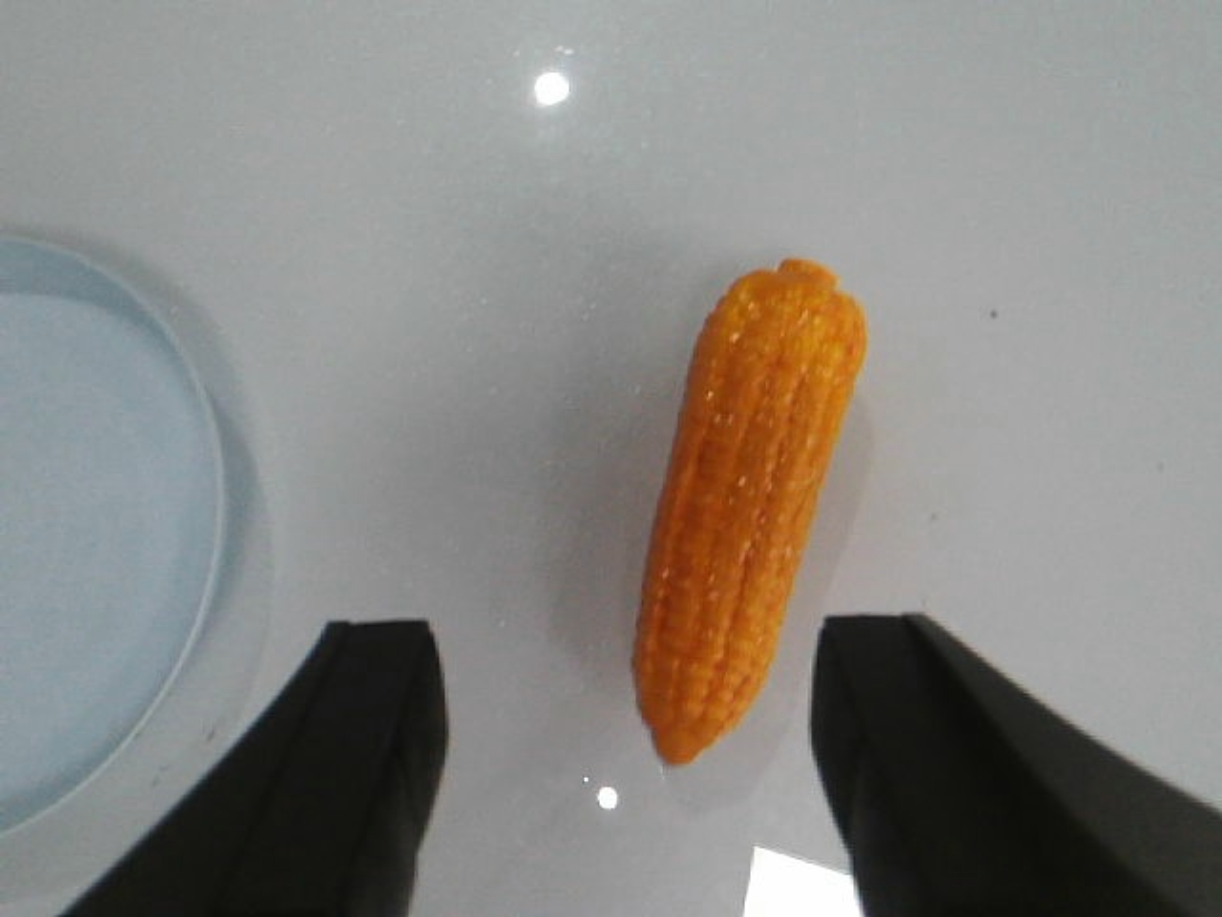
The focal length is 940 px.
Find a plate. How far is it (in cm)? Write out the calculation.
Position in the image: (111, 469)
Opposite edges: (112, 279), (112, 755)
Span in pixels = 755 - 279 = 476 px
Actual span ≈ 15.4 cm
Distance = focal length · actual span / span in pixels = 940 · 15.4 / 476 = 30.4 cm
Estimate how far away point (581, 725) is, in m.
0.284
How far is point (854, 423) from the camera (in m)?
0.294
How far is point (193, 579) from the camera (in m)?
0.300
